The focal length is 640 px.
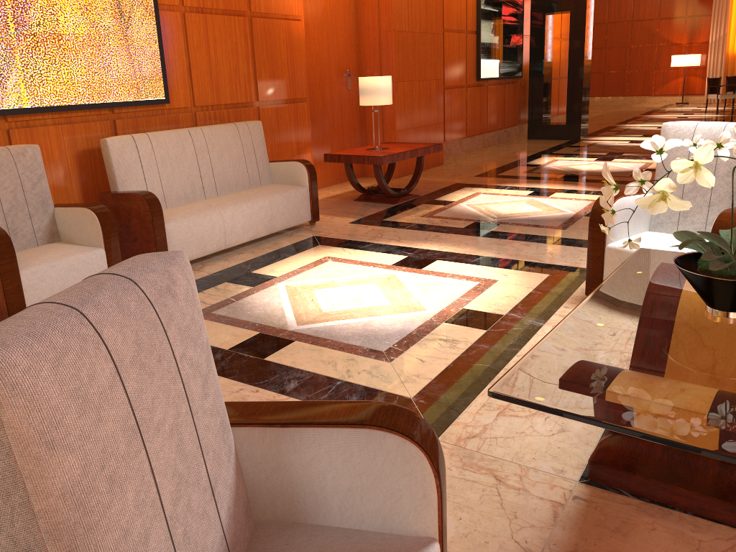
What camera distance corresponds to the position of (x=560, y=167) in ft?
27.9

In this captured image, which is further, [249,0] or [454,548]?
[249,0]

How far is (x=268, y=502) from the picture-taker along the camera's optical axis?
1.36 meters

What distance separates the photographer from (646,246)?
10.8 feet

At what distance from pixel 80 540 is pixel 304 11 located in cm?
688

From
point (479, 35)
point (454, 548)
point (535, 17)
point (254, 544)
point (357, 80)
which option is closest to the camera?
point (254, 544)

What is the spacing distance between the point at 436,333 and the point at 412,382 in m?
0.54

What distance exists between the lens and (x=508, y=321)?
335cm

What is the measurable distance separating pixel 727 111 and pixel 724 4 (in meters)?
4.76

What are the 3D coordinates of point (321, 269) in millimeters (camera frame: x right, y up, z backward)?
(-321, -129, -4408)

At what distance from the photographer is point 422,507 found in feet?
4.24

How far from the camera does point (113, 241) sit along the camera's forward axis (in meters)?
3.83

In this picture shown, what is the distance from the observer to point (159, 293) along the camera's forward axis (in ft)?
3.68

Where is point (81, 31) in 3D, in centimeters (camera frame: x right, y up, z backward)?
(-198, 152, -441)

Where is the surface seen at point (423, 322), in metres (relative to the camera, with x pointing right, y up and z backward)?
(0.30, -0.38, -3.39)

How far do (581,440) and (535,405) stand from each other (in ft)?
2.77

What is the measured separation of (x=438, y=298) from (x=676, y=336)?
192cm

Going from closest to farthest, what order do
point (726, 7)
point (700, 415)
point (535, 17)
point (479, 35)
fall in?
point (700, 415) < point (479, 35) < point (535, 17) < point (726, 7)

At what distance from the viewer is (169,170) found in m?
4.80

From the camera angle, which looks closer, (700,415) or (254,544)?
(254,544)

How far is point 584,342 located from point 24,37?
3.96 meters

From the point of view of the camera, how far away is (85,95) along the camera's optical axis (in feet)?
14.7

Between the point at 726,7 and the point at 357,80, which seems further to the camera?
the point at 726,7
